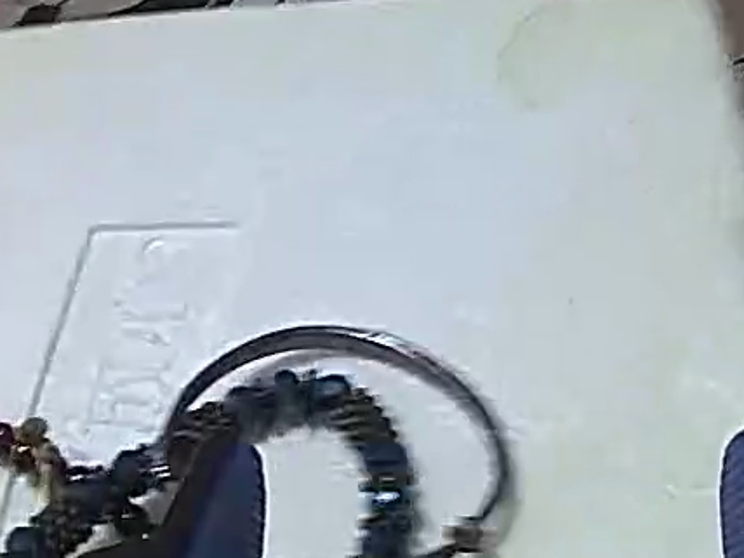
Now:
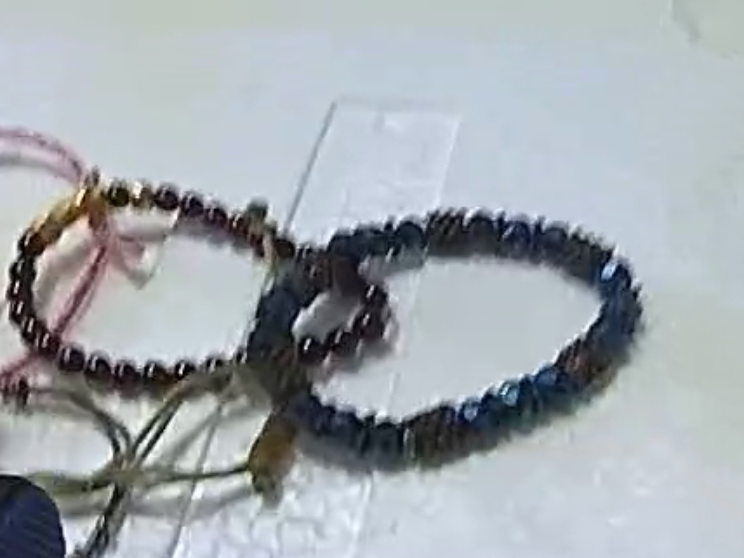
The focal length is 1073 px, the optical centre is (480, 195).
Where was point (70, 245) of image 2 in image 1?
out of view
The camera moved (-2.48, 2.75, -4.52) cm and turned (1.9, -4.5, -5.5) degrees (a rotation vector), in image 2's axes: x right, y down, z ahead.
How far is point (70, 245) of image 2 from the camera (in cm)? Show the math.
In image 1: out of view, so can't triangulate
Depth by eye ≈ 21.1 cm
